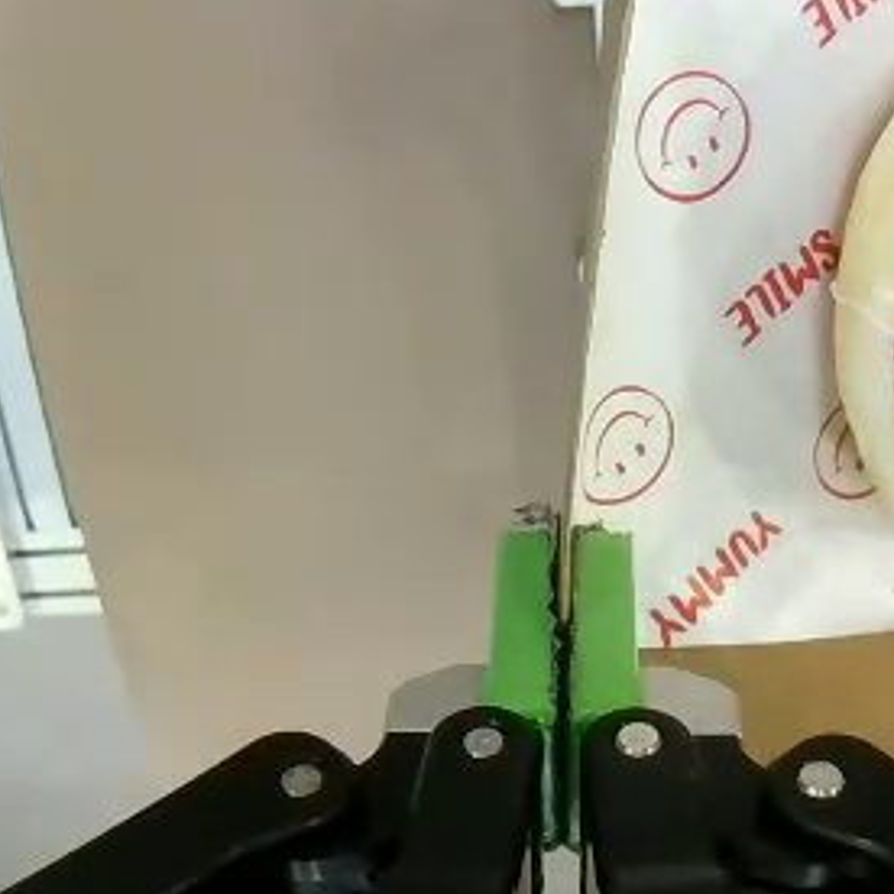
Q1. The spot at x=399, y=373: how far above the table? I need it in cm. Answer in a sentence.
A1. Its height is 0cm.

